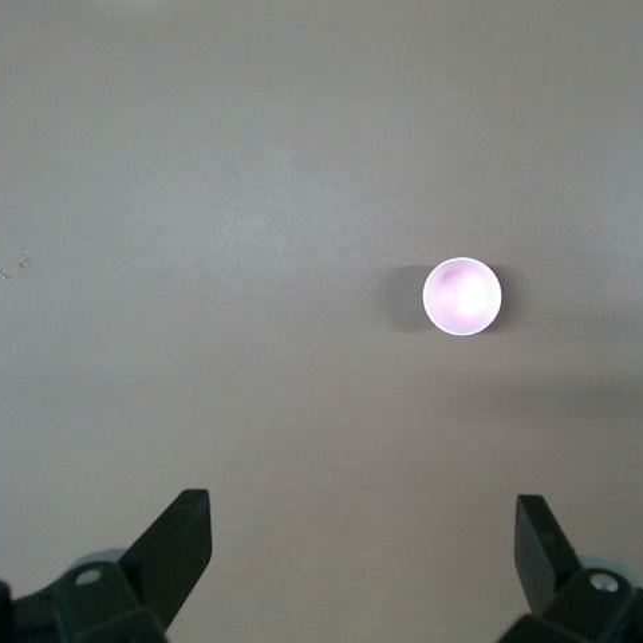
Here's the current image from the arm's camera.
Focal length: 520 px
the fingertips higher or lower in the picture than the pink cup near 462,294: lower
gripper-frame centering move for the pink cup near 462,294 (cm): right by 8.2, up by 6.3
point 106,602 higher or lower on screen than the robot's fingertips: lower
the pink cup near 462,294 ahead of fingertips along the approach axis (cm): 41.7
